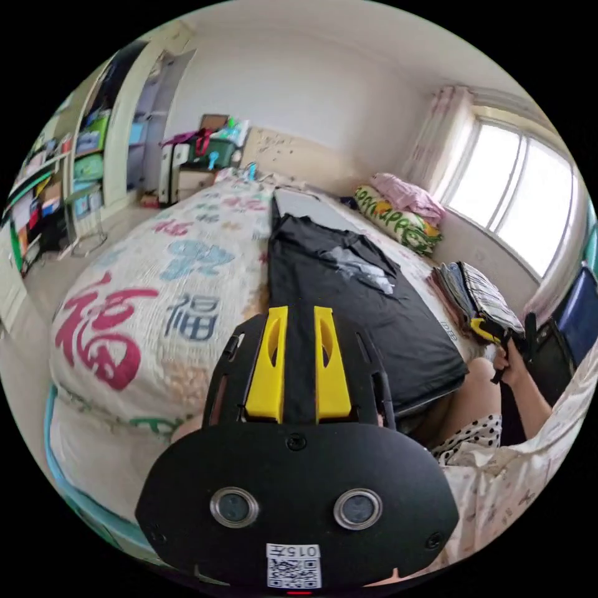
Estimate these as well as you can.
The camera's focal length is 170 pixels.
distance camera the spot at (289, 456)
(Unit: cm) 4.1 cm
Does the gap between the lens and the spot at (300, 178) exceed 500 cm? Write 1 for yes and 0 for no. 0
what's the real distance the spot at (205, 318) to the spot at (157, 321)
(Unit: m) 0.084 m
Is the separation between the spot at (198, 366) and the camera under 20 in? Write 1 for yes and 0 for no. 1
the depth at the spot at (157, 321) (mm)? 225 mm
